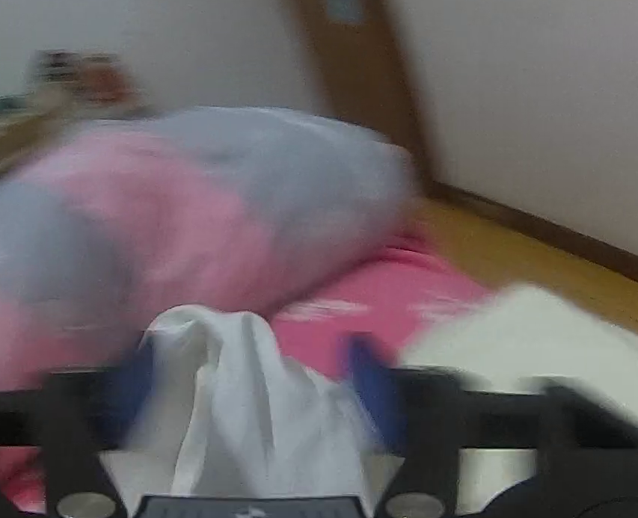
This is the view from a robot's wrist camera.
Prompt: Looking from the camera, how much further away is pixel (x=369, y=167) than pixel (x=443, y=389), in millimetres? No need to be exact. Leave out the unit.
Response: 617

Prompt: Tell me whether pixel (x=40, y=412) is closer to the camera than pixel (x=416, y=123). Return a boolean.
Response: True

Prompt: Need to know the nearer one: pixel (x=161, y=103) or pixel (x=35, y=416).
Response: pixel (x=35, y=416)

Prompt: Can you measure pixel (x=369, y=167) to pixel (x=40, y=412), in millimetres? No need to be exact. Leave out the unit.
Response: 657

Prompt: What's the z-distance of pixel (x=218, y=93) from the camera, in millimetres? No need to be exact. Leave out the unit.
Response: 2241

